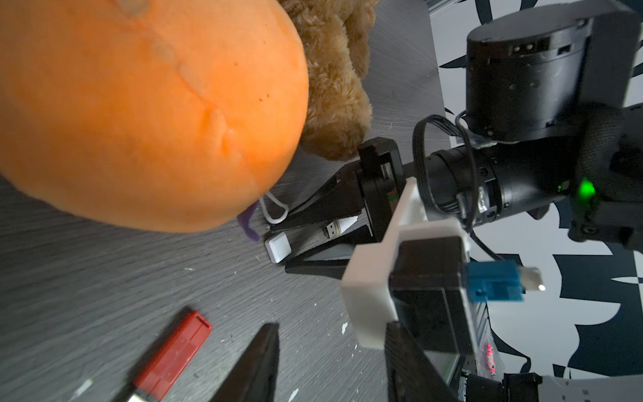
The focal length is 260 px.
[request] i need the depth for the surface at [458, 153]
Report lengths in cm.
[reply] Estimated at 17.5 cm.
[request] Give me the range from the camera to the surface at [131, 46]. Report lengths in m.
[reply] I'd say 0.069 m.
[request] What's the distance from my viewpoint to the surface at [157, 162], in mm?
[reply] About 81 mm.
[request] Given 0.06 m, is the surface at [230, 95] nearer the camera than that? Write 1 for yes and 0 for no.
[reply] 0
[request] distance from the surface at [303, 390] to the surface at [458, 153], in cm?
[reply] That's roughly 21.1 cm.
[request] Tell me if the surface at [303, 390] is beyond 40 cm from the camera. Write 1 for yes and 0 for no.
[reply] 0
